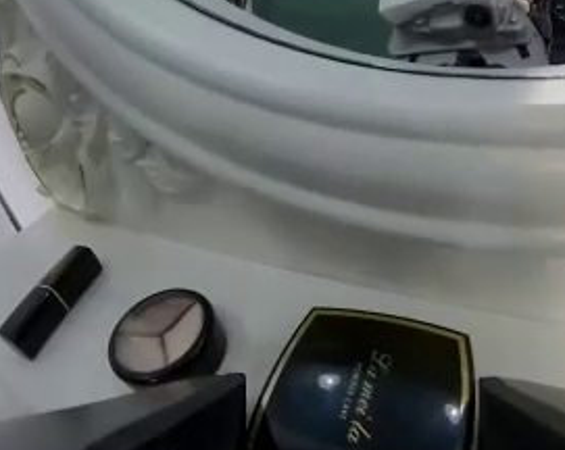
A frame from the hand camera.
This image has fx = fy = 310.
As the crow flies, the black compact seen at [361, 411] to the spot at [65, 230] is 279 mm.
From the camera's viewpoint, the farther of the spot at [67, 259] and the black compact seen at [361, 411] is the spot at [67, 259].
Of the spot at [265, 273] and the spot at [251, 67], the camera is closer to the spot at [251, 67].
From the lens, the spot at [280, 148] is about 100 mm away.
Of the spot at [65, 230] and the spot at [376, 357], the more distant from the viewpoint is the spot at [65, 230].
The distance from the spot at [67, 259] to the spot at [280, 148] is 171 mm.
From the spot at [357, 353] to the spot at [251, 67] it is 102 mm.
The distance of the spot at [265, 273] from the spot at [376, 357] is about 86 mm.
